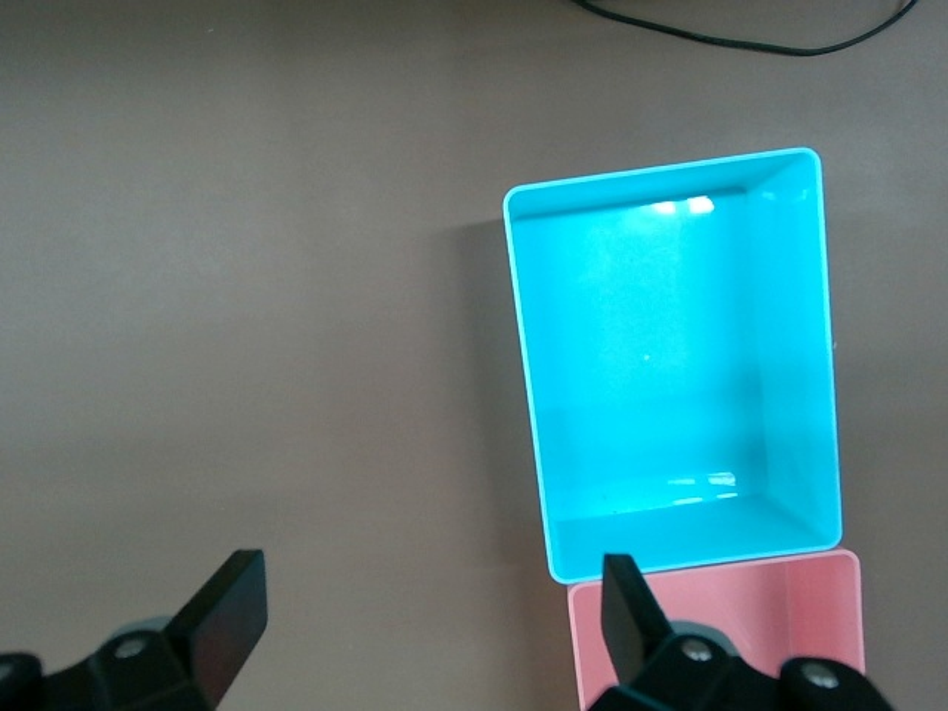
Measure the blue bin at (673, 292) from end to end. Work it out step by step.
Real size ≈ 31.9 cm
Opposite edges: (659, 167), (709, 564)
Size in pixels = √((709 - 659)² + (564 - 167)²) = 400 px
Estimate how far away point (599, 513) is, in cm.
56.1
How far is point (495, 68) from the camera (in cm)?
51.7
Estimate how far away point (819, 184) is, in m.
0.425
